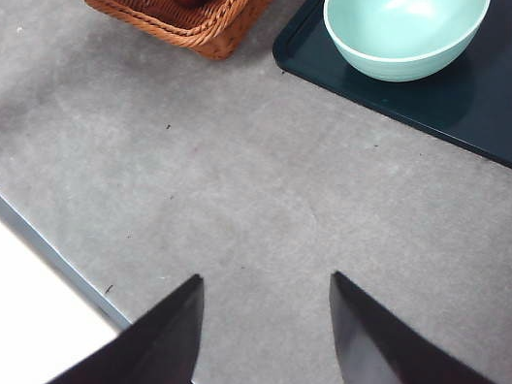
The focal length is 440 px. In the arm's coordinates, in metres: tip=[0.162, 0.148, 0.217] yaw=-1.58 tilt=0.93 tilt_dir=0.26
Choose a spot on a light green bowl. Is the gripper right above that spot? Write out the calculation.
Light green bowl: at (404, 12)
Spot straight below the gripper: (363, 369)
Offset right in the picture ≈ 0.068 m
Offset up in the picture ≈ 0.286 m
Picture right, in the arm's axes = (cos(yaw), sin(yaw)) = (cos(-1.58), sin(-1.58)) = (-0.009, -1.000)
Picture up, in the arm's axes = (-sin(yaw), cos(yaw)) = (1.000, -0.009)
Move = offset right × picture right + offset up × picture up = 0.068 × (-0.009, -1.000) + 0.286 × (1.000, -0.009) = (0.285, -0.071) m
New position = tip + move = (0.162, 0.148) + (0.285, -0.071) = (0.447, 0.077) m
Distance to move = √(0.285² + (-0.071)²) = 0.294 m
Lined up (within 0.02 m)? 0.294 ≥ 0.02, so no
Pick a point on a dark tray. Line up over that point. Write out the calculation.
Dark tray: at (496, 102)
Spot straight below the gripper: (363, 369)
Offset right in the picture ≈ 0.121 m
Offset up in the picture ≈ 0.185 m
Picture right, in the arm's axes = (cos(yaw), sin(yaw)) = (cos(-1.58), sin(-1.58)) = (-0.009, -1.000)
Picture up, in the arm's axes = (-sin(yaw), cos(yaw)) = (1.000, -0.009)
Move = offset right × picture right + offset up × picture up = 0.121 × (-0.009, -1.000) + 0.185 × (1.000, -0.009) = (0.184, -0.123) m
New position = tip + move = (0.162, 0.148) + (0.184, -0.123) = (0.346, 0.025) m
Distance to move = √(0.184² + (-0.123)²) = 0.221 m
Lined up to begin with (within 0.02 m)? 0.221 ≥ 0.02, so no
